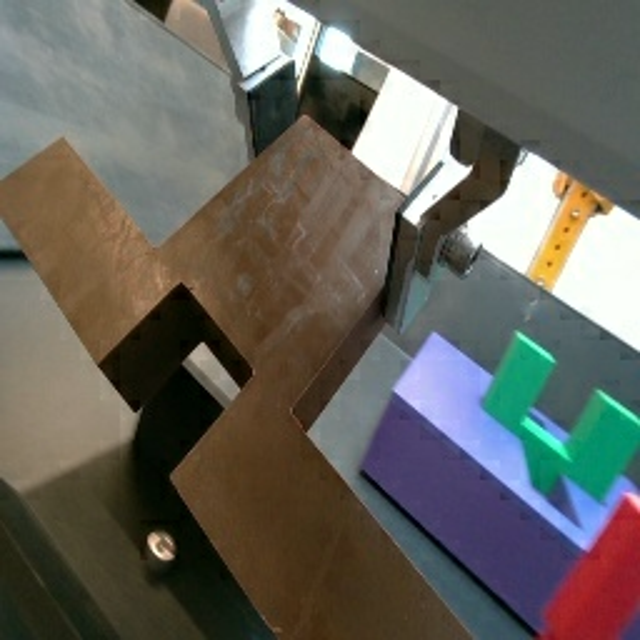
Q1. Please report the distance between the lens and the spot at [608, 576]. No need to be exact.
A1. Roughly 16 cm

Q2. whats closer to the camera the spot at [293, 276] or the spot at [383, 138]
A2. The spot at [293, 276]

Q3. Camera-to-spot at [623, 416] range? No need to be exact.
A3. Roughly 29 cm

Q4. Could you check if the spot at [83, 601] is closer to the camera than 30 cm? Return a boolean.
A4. True

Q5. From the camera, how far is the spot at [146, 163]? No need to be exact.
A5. Roughly 37 cm

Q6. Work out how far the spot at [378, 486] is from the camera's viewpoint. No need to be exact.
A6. Roughly 28 cm

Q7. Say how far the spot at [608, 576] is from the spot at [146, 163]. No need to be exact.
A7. Roughly 40 cm

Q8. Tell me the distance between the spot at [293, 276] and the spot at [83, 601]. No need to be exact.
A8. Roughly 11 cm

